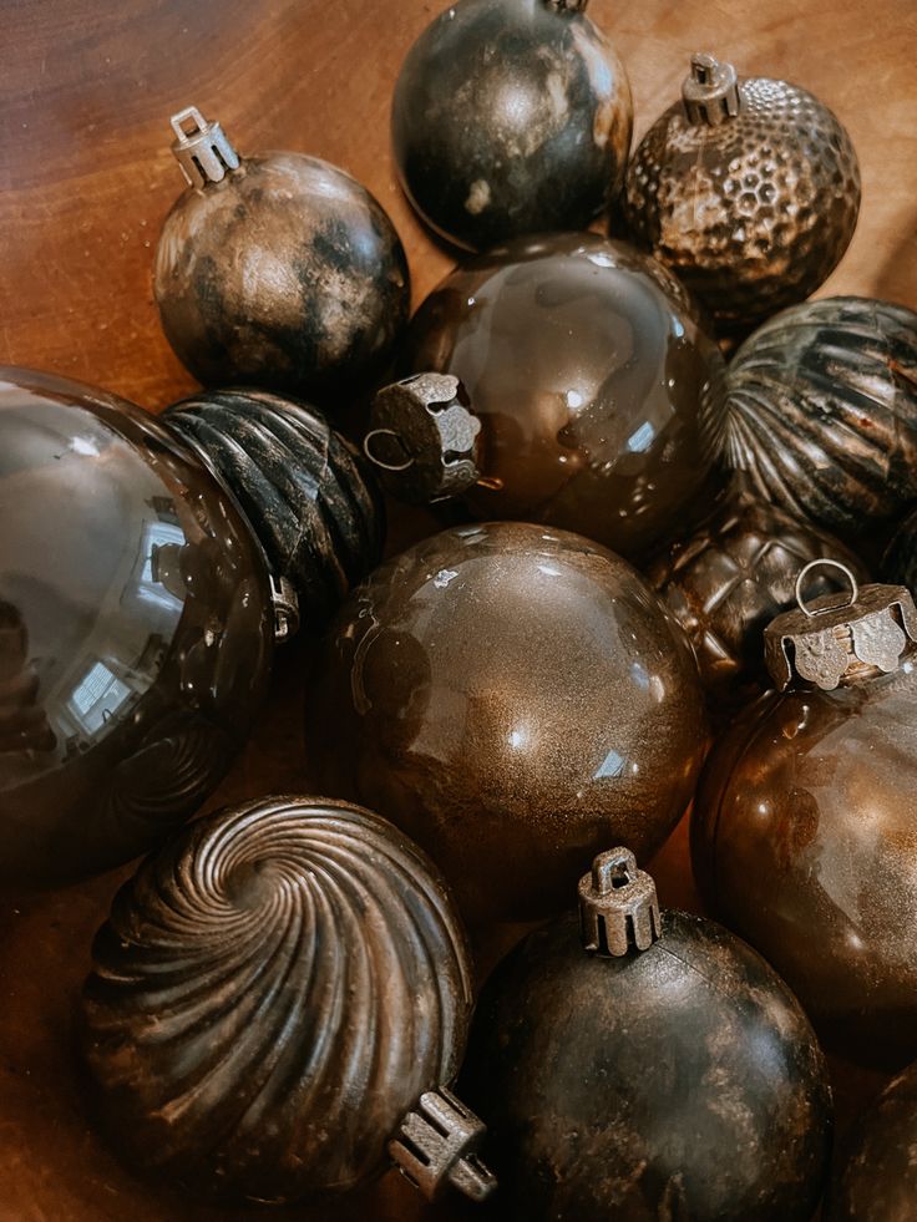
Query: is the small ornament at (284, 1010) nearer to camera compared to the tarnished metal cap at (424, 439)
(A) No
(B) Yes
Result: (B) Yes
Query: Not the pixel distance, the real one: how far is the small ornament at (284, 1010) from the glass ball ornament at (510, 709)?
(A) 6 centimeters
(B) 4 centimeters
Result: (A) 6 centimeters
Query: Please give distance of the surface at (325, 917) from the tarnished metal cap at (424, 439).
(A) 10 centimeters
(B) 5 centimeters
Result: (A) 10 centimeters
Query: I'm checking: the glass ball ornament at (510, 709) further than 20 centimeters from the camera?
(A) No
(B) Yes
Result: (B) Yes
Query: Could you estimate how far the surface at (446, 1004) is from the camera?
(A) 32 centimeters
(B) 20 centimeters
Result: (A) 32 centimeters
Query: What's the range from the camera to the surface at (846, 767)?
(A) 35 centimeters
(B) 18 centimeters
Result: (A) 35 centimeters
